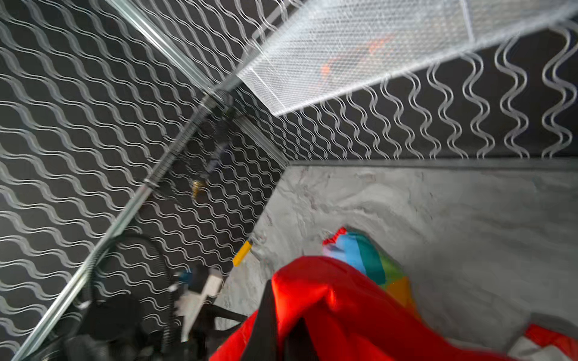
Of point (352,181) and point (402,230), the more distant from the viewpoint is point (352,181).
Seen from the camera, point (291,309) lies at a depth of 72 millimetres.
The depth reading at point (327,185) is 652 millimetres.
